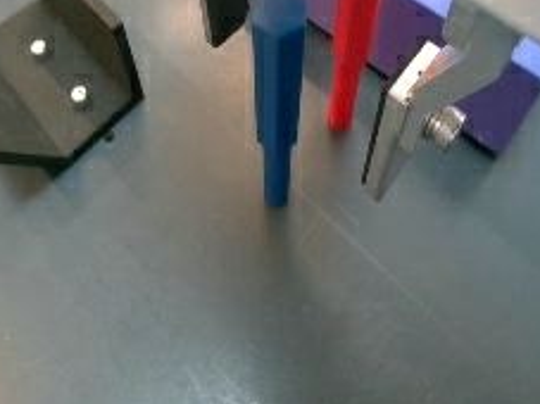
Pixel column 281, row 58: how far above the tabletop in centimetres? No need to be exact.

9cm

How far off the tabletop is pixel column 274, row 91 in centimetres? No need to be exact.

8cm

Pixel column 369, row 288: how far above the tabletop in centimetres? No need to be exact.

0cm

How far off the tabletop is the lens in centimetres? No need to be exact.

19cm

